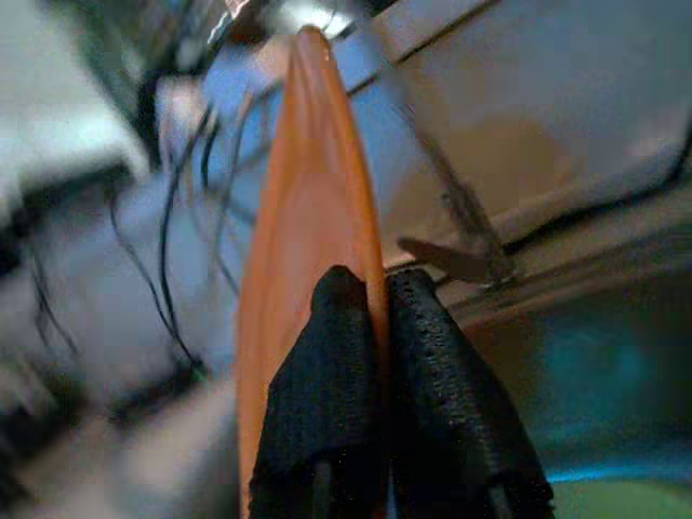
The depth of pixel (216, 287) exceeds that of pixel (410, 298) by 16.9 in.
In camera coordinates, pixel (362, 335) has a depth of 2.7 in.
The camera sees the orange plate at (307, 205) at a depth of 6.8 in.
